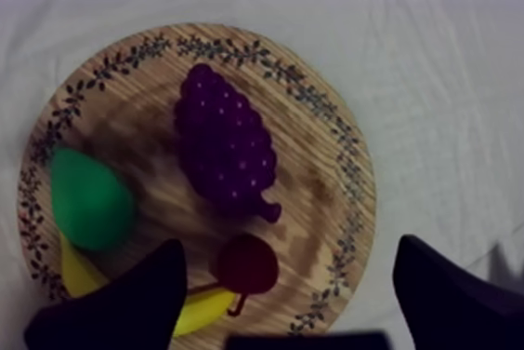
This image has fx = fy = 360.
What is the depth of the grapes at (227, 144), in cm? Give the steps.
Real span: about 7.0 cm
Edge pixels: (179, 149), (270, 140)
Span in pixels = sqrt((270 - 179)^2 + (149 - 140)^2) = 91 px
Distance = focal length * real span / span in pixels = 360 * 7.0 / 91 = 27.7 cm
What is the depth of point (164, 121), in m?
0.29
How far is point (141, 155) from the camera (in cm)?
28.8
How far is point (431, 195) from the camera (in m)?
0.36
